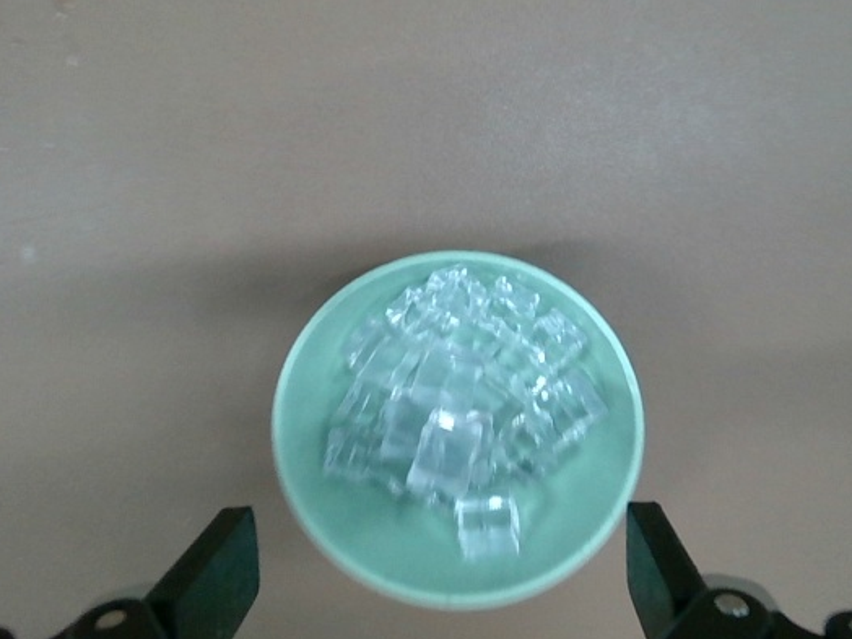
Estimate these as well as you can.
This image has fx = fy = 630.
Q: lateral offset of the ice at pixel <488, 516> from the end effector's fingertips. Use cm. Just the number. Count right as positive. 1.4
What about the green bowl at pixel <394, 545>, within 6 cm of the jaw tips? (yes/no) No
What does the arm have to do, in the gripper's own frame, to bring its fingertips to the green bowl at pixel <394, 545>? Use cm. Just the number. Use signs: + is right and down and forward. [-2.3, 5.0, 7.6]
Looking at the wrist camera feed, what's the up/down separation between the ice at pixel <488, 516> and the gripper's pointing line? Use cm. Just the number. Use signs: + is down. 4.1
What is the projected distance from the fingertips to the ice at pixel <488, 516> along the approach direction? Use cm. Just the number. 8.1
